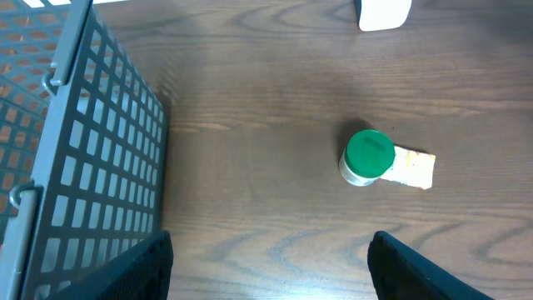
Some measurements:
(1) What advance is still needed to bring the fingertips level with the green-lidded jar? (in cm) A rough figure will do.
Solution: 25
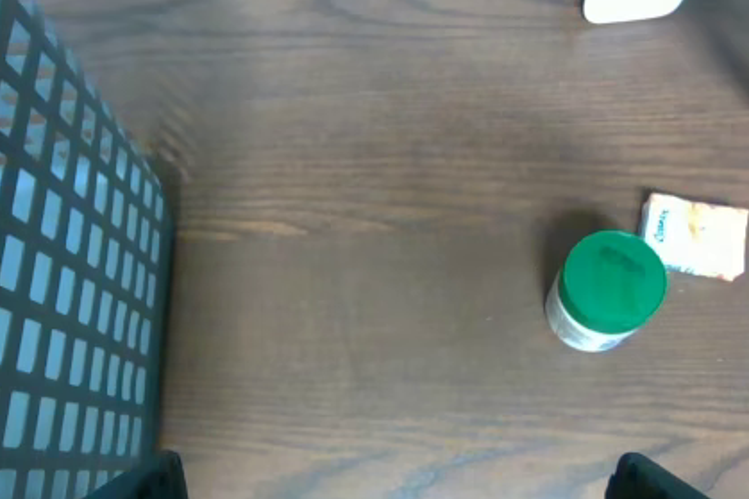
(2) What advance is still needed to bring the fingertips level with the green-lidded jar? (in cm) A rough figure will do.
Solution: 26
